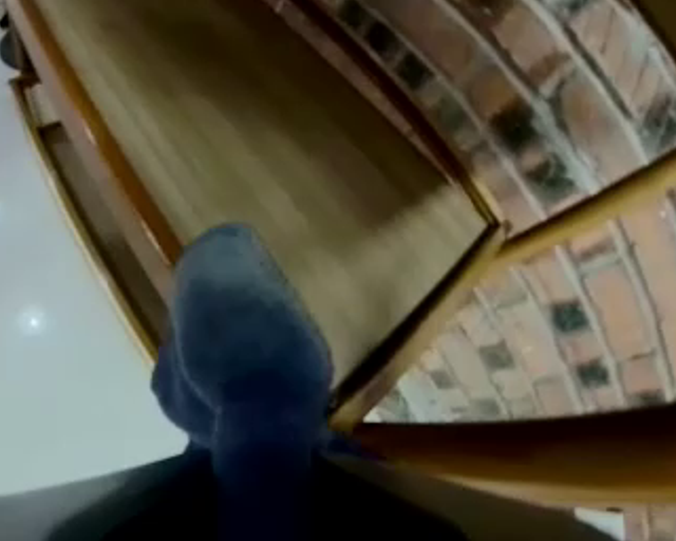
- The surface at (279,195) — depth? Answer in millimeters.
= 192
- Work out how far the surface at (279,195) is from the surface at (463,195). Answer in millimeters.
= 211
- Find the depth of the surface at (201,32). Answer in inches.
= 8.8
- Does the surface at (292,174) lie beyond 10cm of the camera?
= yes
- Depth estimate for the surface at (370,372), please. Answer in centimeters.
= 17.3
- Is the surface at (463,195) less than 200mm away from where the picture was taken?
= no
